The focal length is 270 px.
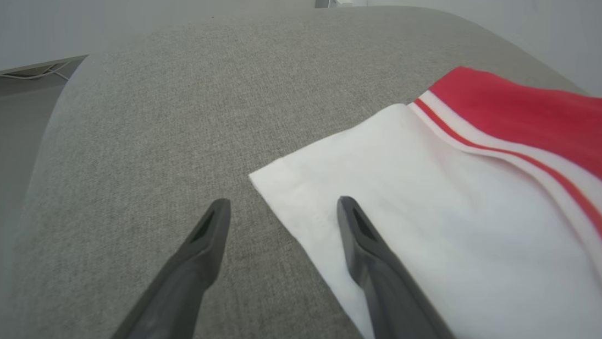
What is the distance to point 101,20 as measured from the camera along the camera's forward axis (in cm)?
72.8

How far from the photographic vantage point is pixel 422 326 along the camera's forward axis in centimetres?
5.9

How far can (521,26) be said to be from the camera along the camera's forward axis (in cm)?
38.4

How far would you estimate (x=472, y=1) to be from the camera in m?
0.440

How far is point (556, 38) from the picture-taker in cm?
35.0

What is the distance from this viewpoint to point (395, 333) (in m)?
0.061

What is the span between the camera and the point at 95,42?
0.732 metres

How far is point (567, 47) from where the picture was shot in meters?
0.341

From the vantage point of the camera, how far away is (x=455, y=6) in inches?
18.40
